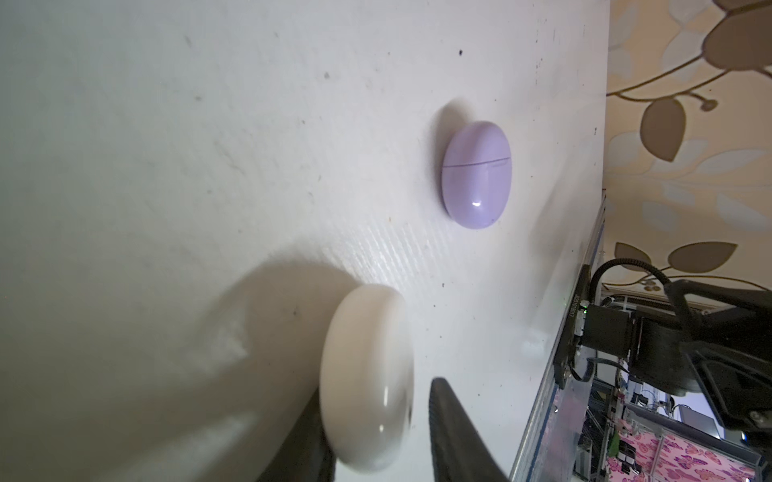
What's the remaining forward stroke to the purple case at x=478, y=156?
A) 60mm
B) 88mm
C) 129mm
A
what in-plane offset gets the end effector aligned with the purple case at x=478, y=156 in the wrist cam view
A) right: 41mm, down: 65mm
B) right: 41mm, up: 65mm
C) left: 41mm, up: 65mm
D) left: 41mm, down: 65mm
B
